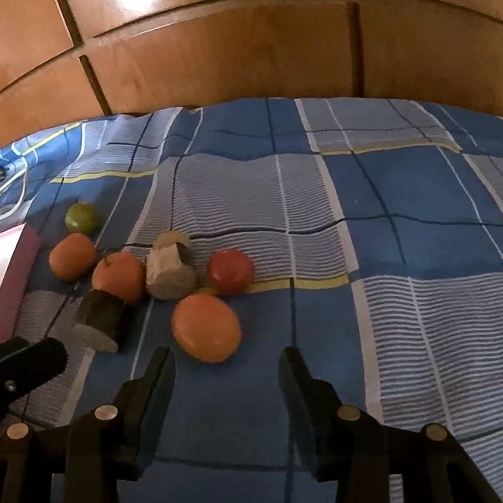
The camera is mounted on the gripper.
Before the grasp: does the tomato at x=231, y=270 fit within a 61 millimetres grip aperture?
Yes
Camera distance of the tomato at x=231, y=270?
Approx. 183 millimetres
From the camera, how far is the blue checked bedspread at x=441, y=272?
Approx. 167 millimetres
